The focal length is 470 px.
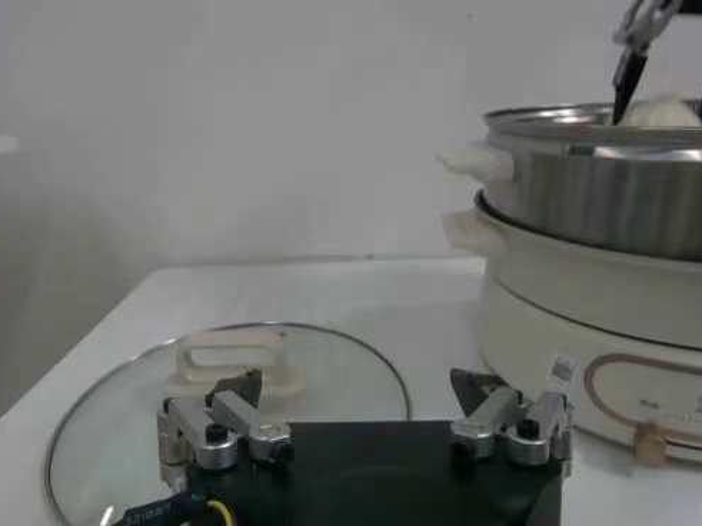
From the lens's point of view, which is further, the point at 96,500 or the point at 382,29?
the point at 382,29

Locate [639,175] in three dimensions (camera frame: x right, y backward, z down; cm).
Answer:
(16.0, -26.9, -4.9)

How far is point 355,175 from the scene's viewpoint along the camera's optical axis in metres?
0.673

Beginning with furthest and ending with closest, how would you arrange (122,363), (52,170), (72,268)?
(72,268)
(52,170)
(122,363)

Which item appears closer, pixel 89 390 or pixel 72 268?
pixel 89 390

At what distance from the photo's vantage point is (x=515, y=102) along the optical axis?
2.103 feet

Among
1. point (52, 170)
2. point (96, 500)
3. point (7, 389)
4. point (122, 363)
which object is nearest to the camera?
point (96, 500)

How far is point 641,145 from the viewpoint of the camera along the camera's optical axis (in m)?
0.267

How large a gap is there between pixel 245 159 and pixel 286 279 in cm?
18.1

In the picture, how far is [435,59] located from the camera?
62.3 centimetres

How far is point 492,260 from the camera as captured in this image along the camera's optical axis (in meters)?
0.379

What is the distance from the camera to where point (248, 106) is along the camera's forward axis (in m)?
0.642

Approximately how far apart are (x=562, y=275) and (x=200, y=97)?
20.70 inches

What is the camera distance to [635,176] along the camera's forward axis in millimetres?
271

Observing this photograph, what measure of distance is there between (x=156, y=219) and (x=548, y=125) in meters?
0.571

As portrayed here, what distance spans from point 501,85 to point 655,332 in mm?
440

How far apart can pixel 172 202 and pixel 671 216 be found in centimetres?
61.3

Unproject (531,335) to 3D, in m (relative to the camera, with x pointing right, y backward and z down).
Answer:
(0.131, -0.349, 0.053)

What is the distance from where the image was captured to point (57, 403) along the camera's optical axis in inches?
15.72

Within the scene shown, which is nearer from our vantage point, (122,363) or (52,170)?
(122,363)

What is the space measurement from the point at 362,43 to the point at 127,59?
315 millimetres

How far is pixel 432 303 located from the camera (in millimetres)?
568

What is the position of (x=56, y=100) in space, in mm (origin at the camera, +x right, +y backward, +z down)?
(-412, -638, -226)
